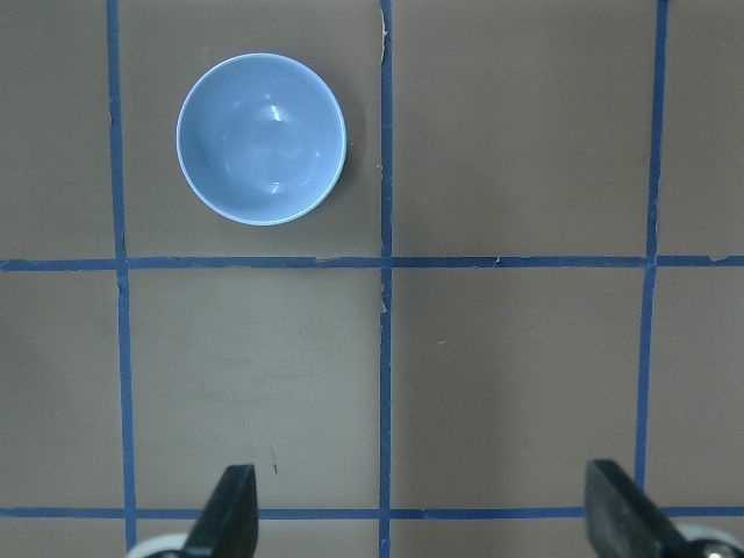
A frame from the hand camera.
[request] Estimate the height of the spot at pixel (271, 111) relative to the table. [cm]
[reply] 1.5 cm
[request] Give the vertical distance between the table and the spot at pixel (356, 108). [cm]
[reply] 0.0 cm
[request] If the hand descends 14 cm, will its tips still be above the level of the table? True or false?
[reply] True
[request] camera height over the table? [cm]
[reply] 49.0 cm
